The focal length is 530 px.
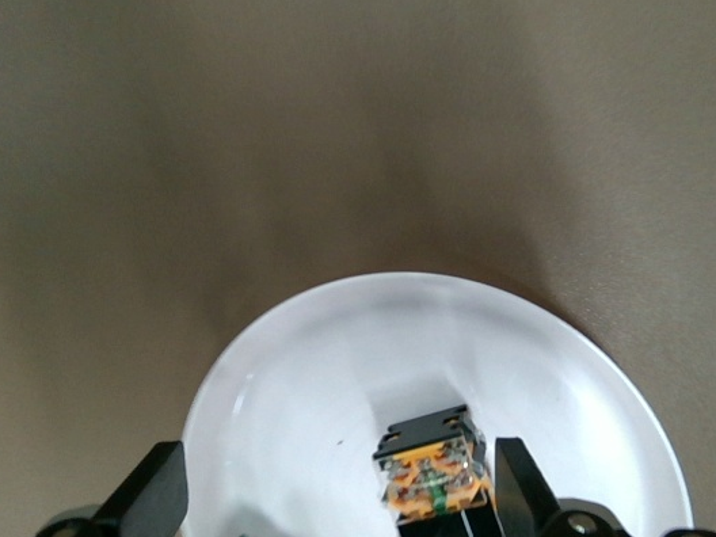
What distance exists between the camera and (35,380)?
0.244 metres

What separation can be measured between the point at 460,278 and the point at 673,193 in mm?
76

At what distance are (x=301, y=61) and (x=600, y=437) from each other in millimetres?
172

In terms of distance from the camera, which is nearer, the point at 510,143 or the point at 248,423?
the point at 510,143

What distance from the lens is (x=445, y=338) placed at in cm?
18.7

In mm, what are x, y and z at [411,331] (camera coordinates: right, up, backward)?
(19, -23, -190)

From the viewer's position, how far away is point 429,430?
0.593 feet

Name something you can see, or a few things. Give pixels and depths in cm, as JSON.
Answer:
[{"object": "white plate", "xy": [292, 404], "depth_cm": 20.8}, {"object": "orange switch", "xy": [435, 479], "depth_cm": 17.1}]

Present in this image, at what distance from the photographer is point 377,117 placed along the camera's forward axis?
19.0 centimetres

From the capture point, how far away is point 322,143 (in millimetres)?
196

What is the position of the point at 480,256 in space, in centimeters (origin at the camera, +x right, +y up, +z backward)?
(4.4, 0.4, -18.7)

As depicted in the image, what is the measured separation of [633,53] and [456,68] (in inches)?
2.27

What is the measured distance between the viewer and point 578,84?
6.75 inches

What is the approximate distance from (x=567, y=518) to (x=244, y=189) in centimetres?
15.6

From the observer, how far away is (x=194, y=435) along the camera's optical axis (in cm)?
21.1

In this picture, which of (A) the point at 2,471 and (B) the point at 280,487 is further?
(A) the point at 2,471

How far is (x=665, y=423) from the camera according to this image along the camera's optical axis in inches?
7.02

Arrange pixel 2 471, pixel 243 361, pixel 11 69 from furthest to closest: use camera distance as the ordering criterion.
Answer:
pixel 2 471 > pixel 11 69 > pixel 243 361
